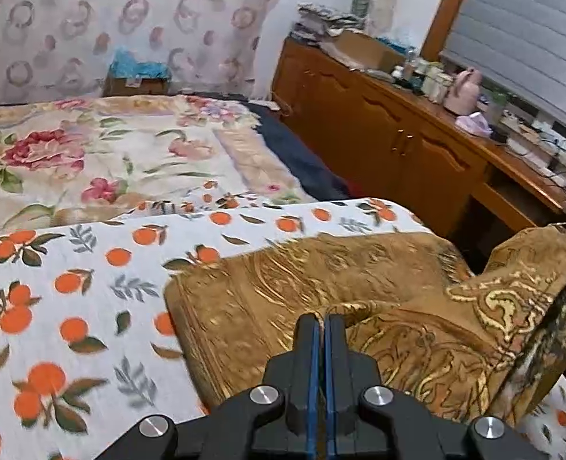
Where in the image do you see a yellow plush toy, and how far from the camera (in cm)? I can't tell, because I don't see any yellow plush toy.
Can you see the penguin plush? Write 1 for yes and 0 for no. 0
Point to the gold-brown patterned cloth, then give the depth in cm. (389,290), 26.4 centimetres
